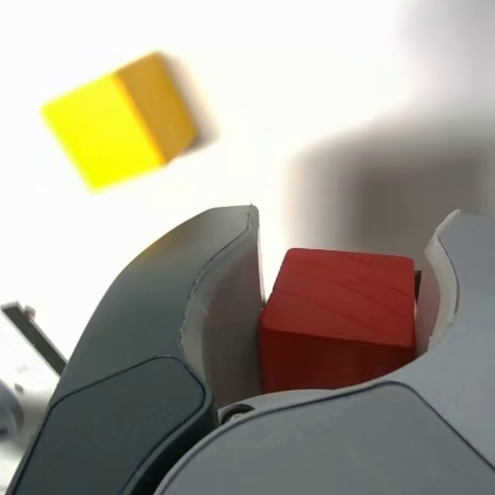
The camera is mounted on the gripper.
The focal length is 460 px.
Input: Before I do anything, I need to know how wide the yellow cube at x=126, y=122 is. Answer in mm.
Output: 37
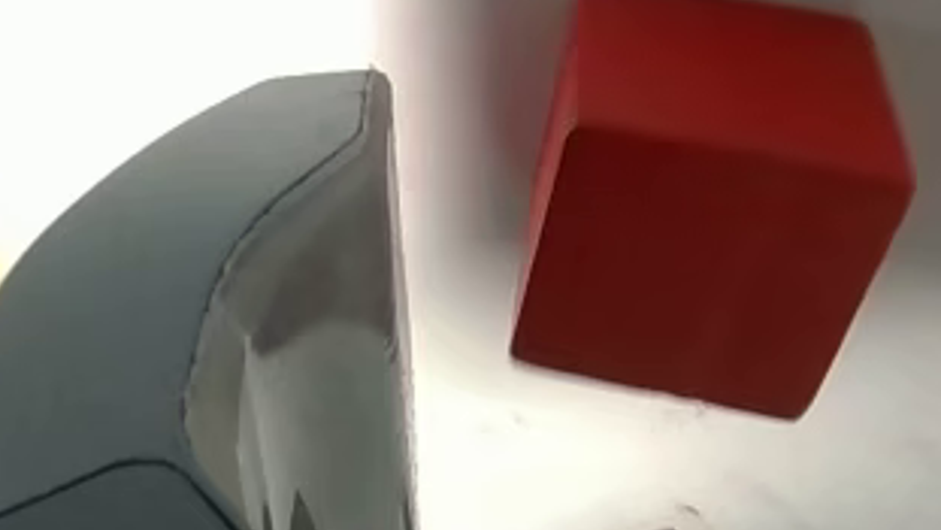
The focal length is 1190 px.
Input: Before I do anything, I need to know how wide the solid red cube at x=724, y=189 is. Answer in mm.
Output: 41
